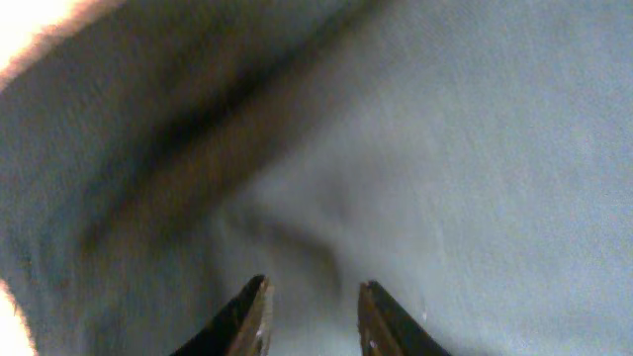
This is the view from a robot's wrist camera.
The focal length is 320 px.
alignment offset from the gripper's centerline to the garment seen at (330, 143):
0.2 inches to the right, then 1.4 inches up
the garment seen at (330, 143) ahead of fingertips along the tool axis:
1.2 inches
